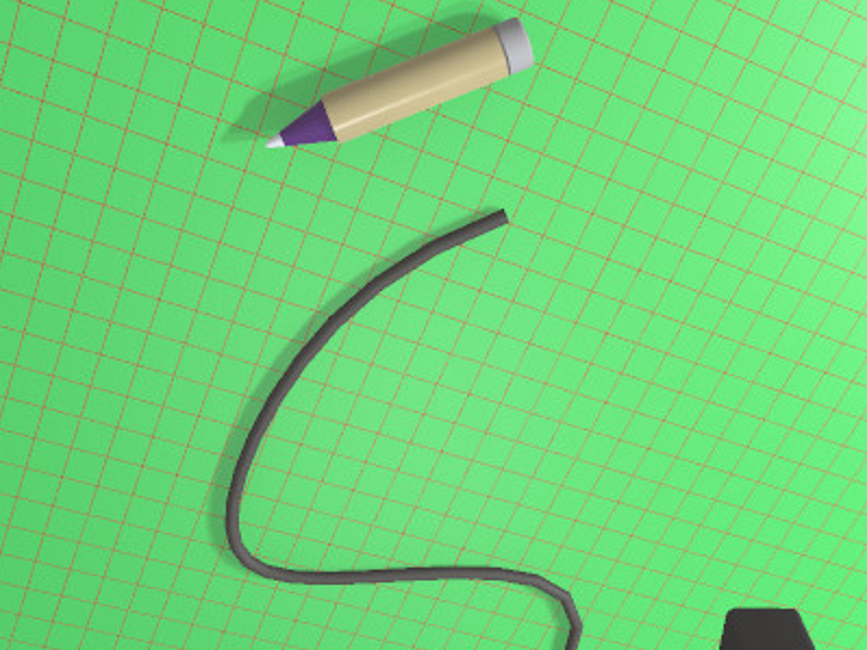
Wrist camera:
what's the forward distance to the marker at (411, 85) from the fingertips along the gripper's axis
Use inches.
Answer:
about 10.8 in
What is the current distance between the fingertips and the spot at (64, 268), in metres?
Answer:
about 0.302 m
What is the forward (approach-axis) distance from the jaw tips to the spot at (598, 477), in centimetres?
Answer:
about 29.9 cm
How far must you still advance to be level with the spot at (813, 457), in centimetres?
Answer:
about 31.4 cm
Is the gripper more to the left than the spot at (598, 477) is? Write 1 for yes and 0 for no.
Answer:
1
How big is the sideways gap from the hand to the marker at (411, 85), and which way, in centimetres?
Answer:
right 1.2 cm
